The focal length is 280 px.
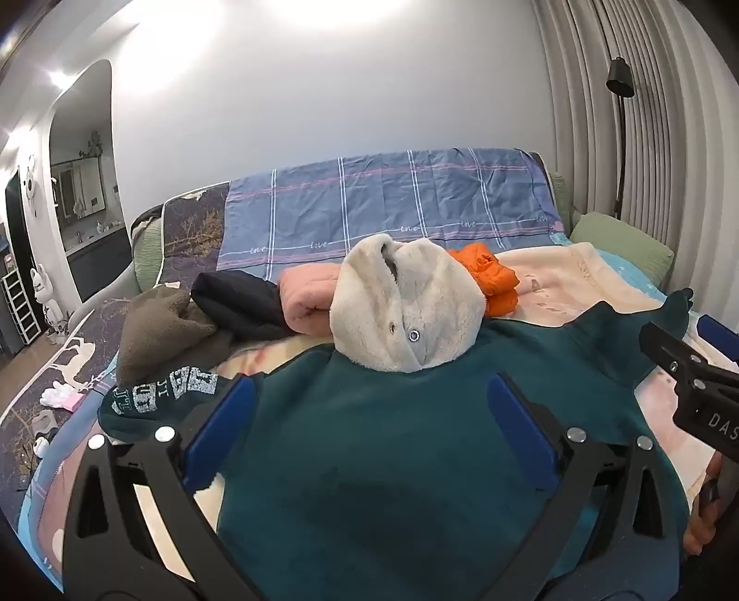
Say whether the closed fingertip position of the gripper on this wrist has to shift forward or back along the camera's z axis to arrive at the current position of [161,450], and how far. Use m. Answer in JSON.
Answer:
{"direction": "back", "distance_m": 0.074}

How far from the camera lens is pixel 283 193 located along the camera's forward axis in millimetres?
1158

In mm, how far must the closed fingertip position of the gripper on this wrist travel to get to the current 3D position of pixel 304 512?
223

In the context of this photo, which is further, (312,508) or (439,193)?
(439,193)

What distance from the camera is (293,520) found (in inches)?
8.46

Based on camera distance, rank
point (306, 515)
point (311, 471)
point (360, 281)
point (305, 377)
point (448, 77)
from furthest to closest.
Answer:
point (448, 77) → point (360, 281) → point (305, 377) → point (311, 471) → point (306, 515)

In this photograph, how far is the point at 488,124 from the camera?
1221 millimetres

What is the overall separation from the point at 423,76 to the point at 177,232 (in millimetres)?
1471

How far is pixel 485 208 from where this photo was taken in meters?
1.127

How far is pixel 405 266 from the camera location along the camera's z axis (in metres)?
0.464

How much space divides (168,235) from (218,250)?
367 mm

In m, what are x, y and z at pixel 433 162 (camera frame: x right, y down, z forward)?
(0.288, -0.595, 1.158)

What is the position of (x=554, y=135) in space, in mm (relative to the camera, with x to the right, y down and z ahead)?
(1110, -958, 1242)

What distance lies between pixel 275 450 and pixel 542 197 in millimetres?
1393

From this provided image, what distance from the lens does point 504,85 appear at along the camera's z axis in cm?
112.3

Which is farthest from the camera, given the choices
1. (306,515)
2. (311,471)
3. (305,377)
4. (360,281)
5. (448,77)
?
(448,77)

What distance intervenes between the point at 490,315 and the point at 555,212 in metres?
0.970

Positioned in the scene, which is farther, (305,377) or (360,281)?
(360,281)

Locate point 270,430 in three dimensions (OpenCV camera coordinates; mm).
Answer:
(-128, 175, 322)

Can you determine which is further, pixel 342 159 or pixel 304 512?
pixel 342 159

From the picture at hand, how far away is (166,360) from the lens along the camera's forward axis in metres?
0.420

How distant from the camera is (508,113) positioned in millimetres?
1194

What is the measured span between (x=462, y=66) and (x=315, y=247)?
1240 millimetres

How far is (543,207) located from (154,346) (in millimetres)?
1472

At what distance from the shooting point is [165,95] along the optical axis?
101.7cm

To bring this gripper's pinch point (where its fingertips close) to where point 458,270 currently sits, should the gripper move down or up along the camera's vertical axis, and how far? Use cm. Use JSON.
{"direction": "up", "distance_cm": 7.8}

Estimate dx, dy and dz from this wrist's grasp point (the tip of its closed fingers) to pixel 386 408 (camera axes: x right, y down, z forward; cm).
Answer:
(2.2, 11.3, 21.8)
